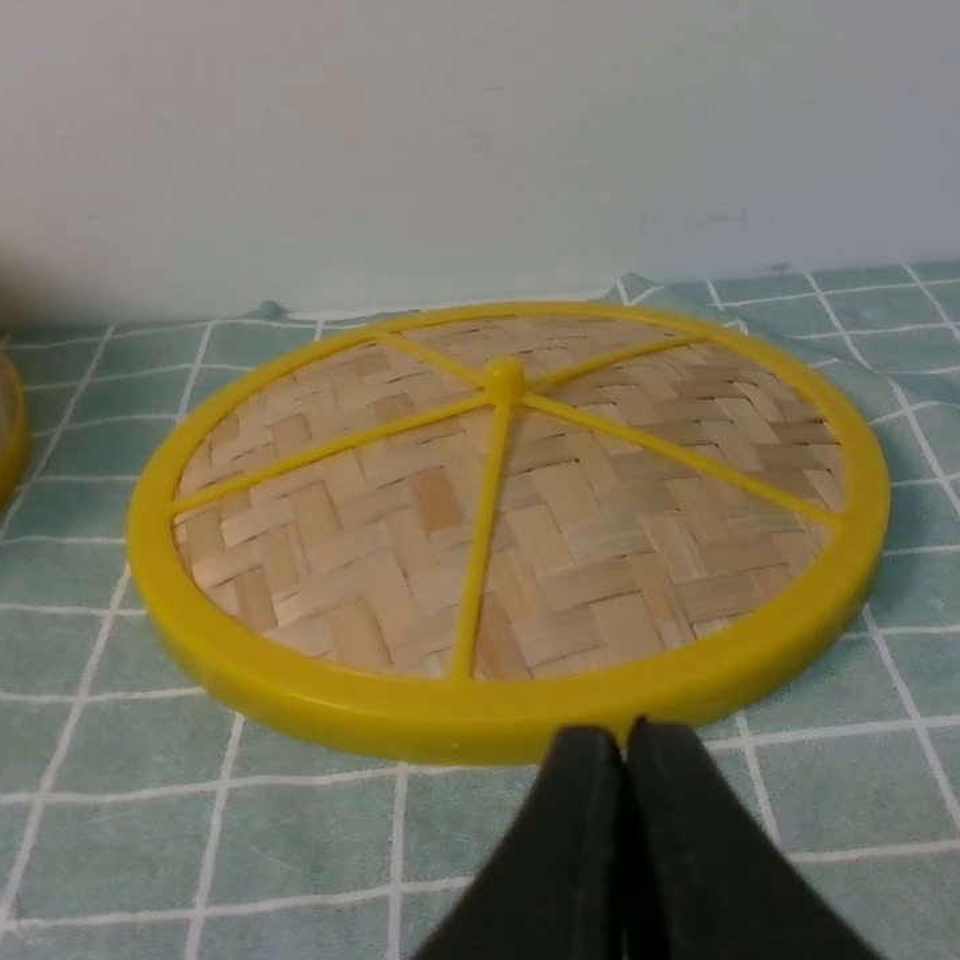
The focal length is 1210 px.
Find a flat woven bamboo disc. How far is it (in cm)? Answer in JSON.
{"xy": [504, 532], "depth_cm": 35.2}
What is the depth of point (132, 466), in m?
0.436
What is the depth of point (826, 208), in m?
0.539
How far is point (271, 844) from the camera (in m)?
0.290
